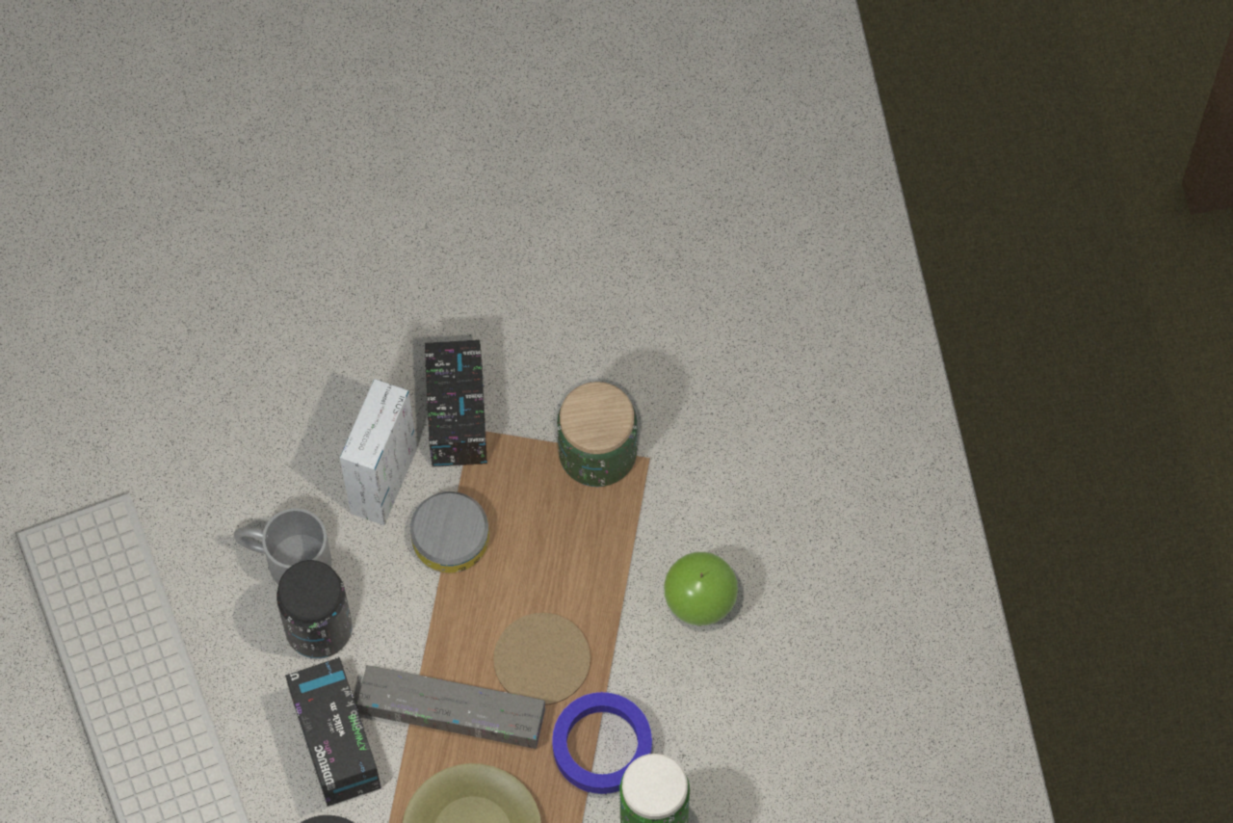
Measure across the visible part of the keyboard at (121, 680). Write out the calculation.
Real size: about 13.0 cm
Edge pixels: (74, 698), (189, 657)
Size in the image = sqrt((189 - 74)^2 + (698 - 657)^2) = 122 px
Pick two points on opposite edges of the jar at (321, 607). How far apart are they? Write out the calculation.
Real size: about 7.1 cm
Edge pixels: (281, 616), (346, 602)
Size in the image = sqrt((346 - 281)^2 + (616 - 602)^2) = 66 px
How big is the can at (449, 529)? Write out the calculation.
Real size: about 9.0 cm
Edge pixels: (449, 491), (449, 572)
Size in the image = 572 - 491 = 81 px
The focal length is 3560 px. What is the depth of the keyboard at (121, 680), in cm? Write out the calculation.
Distance = focal length * real size / size in the image = 3560 * 13.0 / 122 = 379.3 cm
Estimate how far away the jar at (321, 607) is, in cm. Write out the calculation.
Distance = focal length * real size / size in the image = 3560 * 7.1 / 66 = 383.0 cm
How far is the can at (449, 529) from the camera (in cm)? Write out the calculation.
Distance = focal length * real size / size in the image = 3560 * 9.0 / 81 = 395.6 cm
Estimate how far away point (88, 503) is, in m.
3.916
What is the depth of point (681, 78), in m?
4.117
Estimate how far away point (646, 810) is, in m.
3.653
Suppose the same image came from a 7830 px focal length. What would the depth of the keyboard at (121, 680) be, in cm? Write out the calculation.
Distance = focal length * real size / size in the image = 7830 * 13.0 / 122 = 834.3 cm
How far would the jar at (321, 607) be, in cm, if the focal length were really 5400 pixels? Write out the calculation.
Distance = focal length * real size / size in the image = 5400 * 7.1 / 66 = 580.9 cm
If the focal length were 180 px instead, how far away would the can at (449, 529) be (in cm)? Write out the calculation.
Distance = focal length * real size / size in the image = 180 * 9.0 / 81 = 20.0 cm
